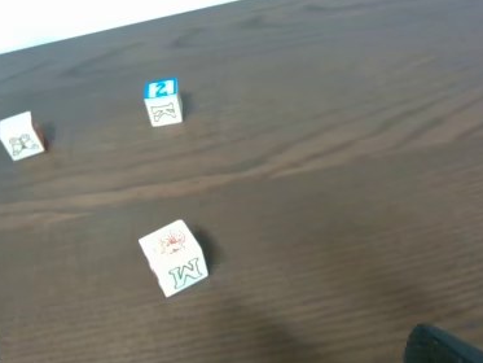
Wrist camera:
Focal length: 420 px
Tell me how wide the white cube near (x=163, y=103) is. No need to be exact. approx. 31 mm
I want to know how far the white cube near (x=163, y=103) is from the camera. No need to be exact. approx. 372 mm
